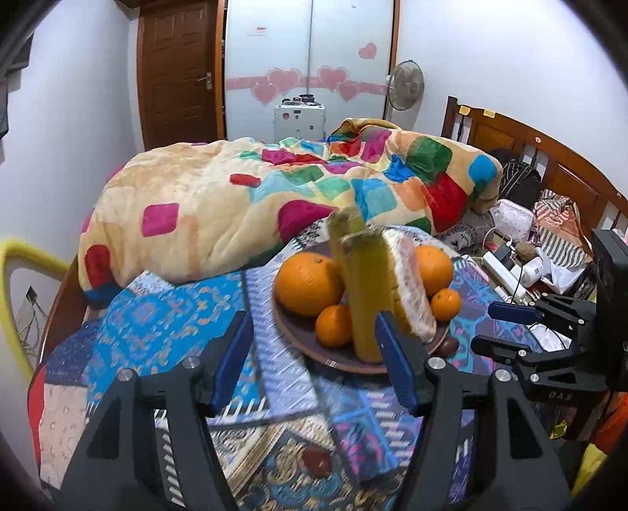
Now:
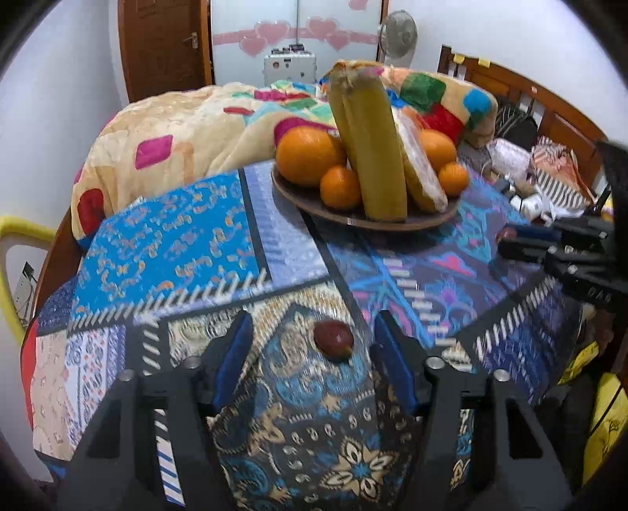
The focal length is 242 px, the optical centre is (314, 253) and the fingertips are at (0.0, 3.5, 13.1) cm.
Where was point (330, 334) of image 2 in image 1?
[314, 459]
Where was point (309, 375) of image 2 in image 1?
[297, 484]
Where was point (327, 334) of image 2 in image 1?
[312, 459]
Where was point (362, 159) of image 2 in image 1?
[354, 311]
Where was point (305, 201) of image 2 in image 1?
[301, 333]
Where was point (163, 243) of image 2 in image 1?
[172, 351]
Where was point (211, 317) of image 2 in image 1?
[218, 434]
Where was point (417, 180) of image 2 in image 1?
[407, 321]
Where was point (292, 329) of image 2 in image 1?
[285, 451]
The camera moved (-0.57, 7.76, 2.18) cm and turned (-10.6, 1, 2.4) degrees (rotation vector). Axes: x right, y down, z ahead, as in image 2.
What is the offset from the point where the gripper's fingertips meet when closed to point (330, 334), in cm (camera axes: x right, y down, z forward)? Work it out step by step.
Match in image 1: (314, 459)
Lens distortion: too large to triangulate
Depth by eye ≈ 12.8 cm
Right of the camera = (x − centre x) × depth / focal length = (330 − 314) × 12.8 / 242 = 0.8 cm
Down from the camera = (y − centre y) × depth / focal length = (334 − 253) × 12.8 / 242 = 4.3 cm
From the fingertips = (right, down, depth) − fingertips = (0.8, 4.3, 12.8) − (0.0, 3.5, 13.1) = (0.8, 0.8, -0.3) cm
Between the fingers? yes
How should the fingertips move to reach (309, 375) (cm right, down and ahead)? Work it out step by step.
Match in image 1: (297, 484)
Lens distortion: too large to triangulate
Depth by eye ≈ 12.0 cm
Right of the camera ≈ -0.3 cm
Down from the camera ≈ 6.7 cm
From the fingertips = (right, down, depth) − fingertips = (-0.3, 6.7, 12.0) − (0.0, 3.5, 13.1) = (-0.3, 3.2, -1.1) cm
Between the fingers? no
